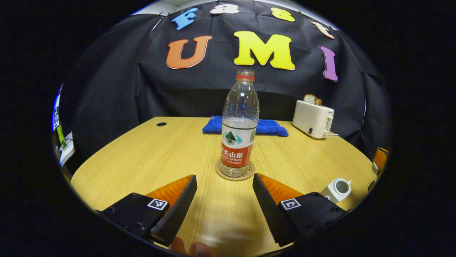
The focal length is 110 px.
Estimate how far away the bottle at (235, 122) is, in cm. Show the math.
Physical span ≈ 5.5 cm
Edge pixels: (222, 121), (256, 125)
Span in pixels = sqrt((256 - 222)^2 + (125 - 121)^2) = 34 px
Distance = focal length * physical span / span in pixels = 110 * 5.5 / 34 = 17.8 cm
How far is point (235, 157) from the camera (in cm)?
19.4
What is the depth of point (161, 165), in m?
0.223
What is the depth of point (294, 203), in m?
0.063
